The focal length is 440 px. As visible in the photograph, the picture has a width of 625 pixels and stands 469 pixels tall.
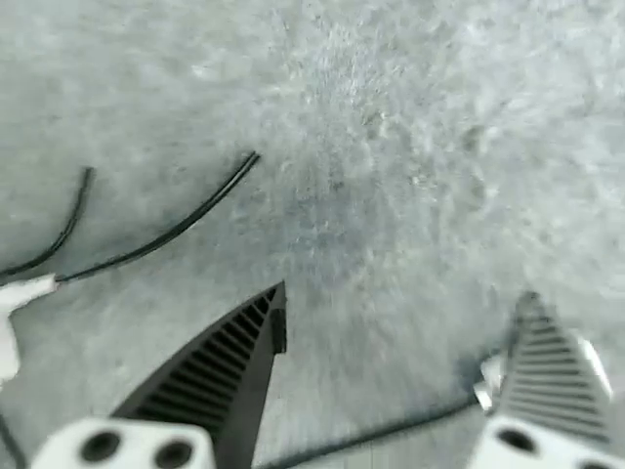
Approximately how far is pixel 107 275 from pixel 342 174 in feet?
0.441

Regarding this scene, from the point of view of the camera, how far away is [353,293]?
0.223m

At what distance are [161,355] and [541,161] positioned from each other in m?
0.214

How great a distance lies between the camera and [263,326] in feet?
0.368

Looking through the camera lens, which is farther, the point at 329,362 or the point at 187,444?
the point at 329,362

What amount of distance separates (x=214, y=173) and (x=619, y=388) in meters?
0.227

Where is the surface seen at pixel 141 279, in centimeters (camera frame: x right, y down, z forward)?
(-9.0, 2.4, 23.3)

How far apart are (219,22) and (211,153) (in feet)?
0.211

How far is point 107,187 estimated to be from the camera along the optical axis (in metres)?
0.231

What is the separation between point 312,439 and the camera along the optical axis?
231 mm

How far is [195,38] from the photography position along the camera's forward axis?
221mm

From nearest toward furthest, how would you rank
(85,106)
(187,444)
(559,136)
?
(187,444)
(559,136)
(85,106)

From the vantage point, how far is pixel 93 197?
9.16 inches

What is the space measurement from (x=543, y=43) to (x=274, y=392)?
0.215m

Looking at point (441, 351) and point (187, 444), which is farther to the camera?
point (441, 351)

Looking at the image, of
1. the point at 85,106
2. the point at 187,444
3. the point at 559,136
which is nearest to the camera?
the point at 187,444

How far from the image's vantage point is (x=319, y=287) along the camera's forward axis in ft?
0.735

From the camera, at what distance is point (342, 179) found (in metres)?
0.220

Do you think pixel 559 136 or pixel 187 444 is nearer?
pixel 187 444

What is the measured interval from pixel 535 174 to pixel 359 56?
102mm

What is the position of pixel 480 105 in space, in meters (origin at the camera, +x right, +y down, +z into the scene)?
(0.081, -0.062, 0.211)

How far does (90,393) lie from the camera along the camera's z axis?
240mm

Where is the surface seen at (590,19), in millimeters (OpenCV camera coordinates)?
(130, -100, 204)
